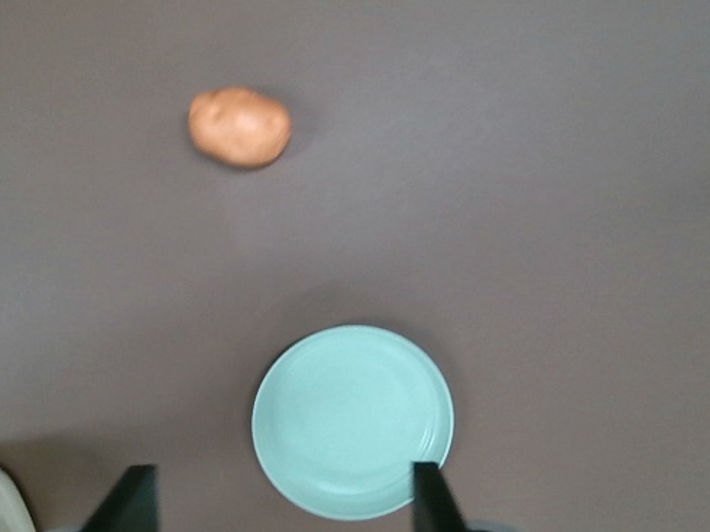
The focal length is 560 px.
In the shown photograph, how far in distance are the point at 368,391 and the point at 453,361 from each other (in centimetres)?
9.3

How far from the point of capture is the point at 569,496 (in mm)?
599

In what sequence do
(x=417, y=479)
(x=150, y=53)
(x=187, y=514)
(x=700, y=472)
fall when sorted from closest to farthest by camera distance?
(x=417, y=479)
(x=150, y=53)
(x=187, y=514)
(x=700, y=472)

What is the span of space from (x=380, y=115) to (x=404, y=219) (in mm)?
104

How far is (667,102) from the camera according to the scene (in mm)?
566

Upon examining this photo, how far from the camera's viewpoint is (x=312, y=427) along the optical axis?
0.563 m

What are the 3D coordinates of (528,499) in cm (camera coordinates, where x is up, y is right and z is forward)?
(-25.1, 18.5, 59.6)

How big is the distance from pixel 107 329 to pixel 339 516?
303mm

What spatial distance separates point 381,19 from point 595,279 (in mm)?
336

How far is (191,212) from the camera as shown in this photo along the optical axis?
0.541 metres

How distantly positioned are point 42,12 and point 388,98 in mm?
341

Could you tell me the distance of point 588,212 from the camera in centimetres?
57.1

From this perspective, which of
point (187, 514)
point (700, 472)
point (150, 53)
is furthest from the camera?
point (700, 472)

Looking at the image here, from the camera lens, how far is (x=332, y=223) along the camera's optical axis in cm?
55.2

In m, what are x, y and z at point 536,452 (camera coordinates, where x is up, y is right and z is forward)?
(-0.198, 0.192, 0.591)

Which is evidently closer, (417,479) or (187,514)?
(417,479)

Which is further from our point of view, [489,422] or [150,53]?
[489,422]

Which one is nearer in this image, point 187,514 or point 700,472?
point 187,514

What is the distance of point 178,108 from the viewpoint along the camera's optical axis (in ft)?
1.741

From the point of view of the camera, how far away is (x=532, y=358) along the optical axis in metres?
0.581

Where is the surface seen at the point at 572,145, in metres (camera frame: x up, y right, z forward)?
(0.119, 0.215, 0.563)

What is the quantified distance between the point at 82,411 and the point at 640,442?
1.926ft

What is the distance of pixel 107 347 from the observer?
54.7 centimetres
